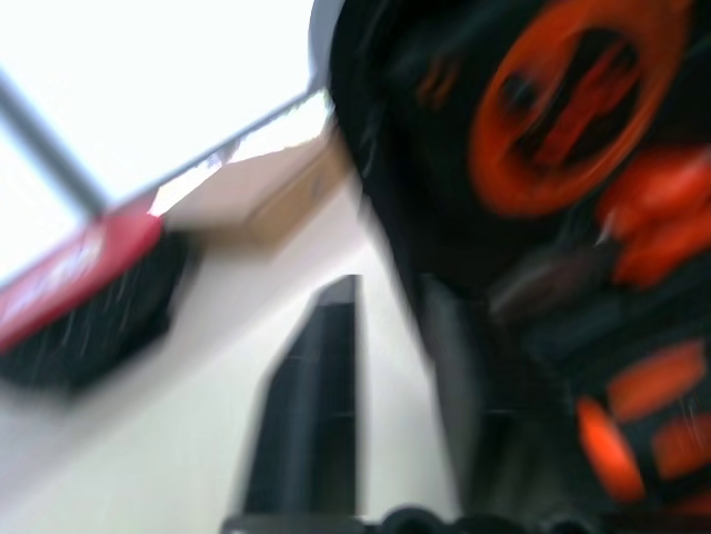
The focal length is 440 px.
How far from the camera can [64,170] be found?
2.269 feet

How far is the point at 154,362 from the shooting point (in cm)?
31.9

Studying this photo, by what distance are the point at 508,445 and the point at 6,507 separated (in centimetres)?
31.7

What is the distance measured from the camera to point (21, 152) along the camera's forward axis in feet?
2.151

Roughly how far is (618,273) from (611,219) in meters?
0.015

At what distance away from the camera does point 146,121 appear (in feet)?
2.432

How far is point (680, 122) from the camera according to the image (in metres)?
0.108

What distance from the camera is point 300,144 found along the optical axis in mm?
455

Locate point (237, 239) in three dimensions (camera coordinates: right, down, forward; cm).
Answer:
(-10.9, -2.8, 39.9)

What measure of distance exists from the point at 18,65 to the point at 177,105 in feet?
0.730

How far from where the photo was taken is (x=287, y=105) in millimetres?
851

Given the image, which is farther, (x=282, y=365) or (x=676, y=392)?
(x=676, y=392)

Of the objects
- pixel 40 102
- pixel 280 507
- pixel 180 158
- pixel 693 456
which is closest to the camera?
pixel 280 507

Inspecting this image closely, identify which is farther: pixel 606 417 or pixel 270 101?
pixel 270 101

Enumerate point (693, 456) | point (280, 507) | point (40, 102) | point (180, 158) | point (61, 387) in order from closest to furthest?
1. point (280, 507)
2. point (693, 456)
3. point (61, 387)
4. point (40, 102)
5. point (180, 158)

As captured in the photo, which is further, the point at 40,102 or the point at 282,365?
the point at 40,102

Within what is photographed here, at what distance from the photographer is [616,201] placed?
115 millimetres

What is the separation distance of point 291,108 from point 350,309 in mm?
851

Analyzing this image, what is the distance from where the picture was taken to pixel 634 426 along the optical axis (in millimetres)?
112

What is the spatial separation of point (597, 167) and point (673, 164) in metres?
0.020

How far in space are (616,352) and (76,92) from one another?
0.822 metres

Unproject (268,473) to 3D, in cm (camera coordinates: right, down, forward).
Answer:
(-1.3, 2.9, 6.2)

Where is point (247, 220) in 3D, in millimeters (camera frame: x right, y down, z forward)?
(-93, -42, 373)
